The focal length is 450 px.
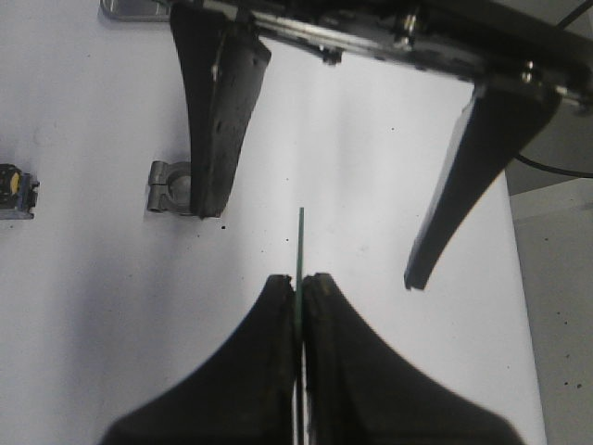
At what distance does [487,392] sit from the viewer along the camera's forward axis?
30.1cm

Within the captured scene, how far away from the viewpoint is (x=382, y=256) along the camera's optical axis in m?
0.330

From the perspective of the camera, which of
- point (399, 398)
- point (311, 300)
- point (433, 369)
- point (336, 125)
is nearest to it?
point (399, 398)

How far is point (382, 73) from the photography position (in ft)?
1.240

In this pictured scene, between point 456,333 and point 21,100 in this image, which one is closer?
point 456,333

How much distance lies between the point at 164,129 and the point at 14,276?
0.495ft

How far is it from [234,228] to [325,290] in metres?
0.232

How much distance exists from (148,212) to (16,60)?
18.2 cm

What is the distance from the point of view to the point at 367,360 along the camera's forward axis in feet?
0.255

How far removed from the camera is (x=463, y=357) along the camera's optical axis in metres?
0.308

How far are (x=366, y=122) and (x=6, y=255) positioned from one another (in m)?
0.286

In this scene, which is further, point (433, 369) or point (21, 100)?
point (21, 100)

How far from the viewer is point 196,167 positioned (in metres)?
0.169

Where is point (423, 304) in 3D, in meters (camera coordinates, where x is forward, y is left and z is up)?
(0.319, -0.089, -0.072)

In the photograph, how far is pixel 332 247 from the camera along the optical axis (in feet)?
1.091

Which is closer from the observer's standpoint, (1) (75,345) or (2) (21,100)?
(1) (75,345)

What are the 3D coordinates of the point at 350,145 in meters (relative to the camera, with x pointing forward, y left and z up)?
(0.358, -0.042, 0.045)

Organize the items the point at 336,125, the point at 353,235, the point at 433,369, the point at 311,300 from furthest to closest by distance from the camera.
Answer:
the point at 336,125
the point at 353,235
the point at 433,369
the point at 311,300

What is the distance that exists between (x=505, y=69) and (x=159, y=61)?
31.5 centimetres

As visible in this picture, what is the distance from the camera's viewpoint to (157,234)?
33.5cm

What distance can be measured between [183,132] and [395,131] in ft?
0.552

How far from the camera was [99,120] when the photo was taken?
14.39 inches

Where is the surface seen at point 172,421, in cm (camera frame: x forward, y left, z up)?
(5.7, 1.6, -2.7)
